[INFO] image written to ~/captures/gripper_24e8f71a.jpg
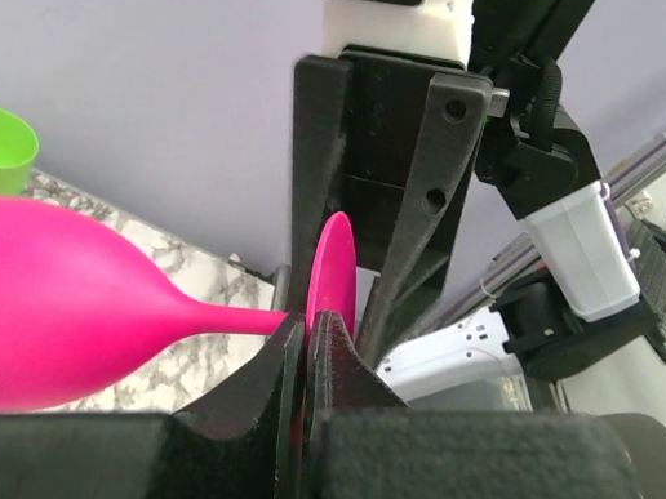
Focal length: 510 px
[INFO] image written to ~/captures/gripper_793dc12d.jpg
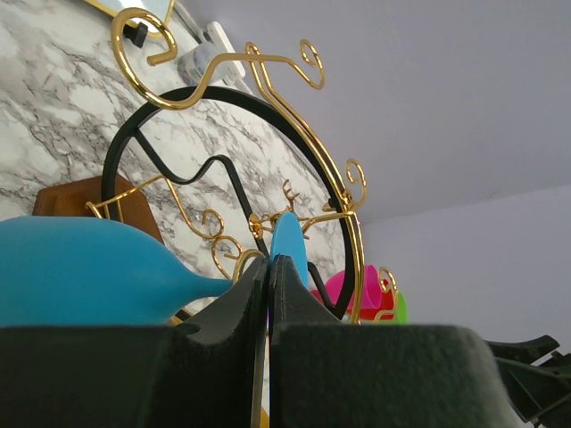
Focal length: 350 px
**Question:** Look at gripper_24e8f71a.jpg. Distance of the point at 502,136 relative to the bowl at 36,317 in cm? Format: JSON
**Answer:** {"result_cm": 24.3}

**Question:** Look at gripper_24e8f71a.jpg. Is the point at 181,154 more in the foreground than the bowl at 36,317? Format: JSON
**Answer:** {"result": false}

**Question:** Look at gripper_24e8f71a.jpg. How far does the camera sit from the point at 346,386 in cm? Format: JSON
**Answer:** {"result_cm": 8.9}

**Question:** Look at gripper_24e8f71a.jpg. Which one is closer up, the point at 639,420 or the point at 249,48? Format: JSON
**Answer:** {"result": "point at 249,48"}

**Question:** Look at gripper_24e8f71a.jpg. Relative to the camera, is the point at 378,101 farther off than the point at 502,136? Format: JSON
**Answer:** {"result": false}

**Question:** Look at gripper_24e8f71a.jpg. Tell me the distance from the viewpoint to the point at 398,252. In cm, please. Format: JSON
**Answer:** {"result_cm": 18.7}

